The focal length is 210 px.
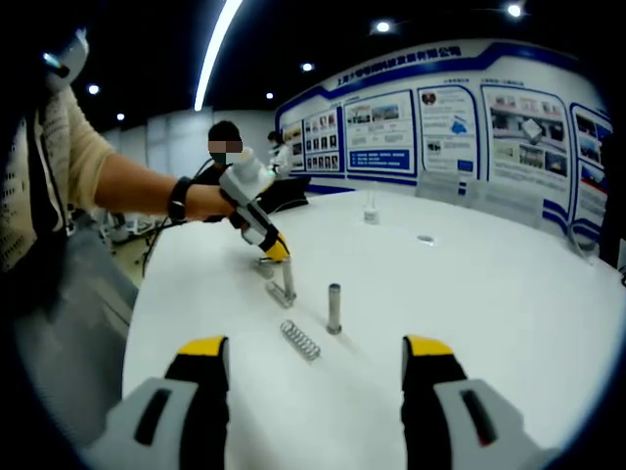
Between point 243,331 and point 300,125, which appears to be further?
point 300,125

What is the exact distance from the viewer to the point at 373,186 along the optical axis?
8.506 feet

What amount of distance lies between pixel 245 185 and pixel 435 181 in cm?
188.6

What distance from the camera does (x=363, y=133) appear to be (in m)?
2.413

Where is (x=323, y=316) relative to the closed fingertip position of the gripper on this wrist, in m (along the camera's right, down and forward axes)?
(0.004, 0.025, 0.104)

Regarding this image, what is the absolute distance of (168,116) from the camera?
2.808 meters

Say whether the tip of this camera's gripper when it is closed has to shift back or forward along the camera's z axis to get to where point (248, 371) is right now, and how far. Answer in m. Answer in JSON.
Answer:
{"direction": "forward", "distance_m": 0.030}

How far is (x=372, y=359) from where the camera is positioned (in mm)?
165

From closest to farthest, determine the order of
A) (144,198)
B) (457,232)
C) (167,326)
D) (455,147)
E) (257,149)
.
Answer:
(167,326) → (144,198) → (457,232) → (455,147) → (257,149)

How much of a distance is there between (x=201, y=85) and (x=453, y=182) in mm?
3670

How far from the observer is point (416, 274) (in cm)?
30.0

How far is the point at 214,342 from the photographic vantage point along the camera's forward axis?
126 mm

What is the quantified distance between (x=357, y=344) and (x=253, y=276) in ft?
0.666

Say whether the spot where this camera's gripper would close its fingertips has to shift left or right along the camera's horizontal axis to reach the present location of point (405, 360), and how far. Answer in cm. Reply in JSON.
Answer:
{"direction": "right", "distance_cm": 5.9}

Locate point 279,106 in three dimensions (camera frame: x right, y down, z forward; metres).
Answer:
(-0.856, -3.117, 3.947)

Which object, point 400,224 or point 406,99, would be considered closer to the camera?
point 400,224

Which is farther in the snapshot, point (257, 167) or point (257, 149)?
point (257, 149)

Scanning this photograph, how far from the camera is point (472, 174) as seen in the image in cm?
145.1

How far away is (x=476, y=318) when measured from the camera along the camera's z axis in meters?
0.185

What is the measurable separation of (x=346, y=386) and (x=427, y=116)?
233.8 cm

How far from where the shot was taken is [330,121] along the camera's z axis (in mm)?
2845

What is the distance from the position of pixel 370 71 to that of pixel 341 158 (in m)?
1.390

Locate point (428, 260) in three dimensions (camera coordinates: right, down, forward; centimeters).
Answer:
(20.5, 3.5, 33.7)

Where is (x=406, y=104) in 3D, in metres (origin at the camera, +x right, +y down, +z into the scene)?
(0.994, -1.524, 1.751)

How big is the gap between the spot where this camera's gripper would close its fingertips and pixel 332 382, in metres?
0.062

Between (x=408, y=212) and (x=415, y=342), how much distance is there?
0.626 metres

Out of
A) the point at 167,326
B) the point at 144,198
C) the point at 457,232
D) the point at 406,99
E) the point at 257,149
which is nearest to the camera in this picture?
the point at 167,326
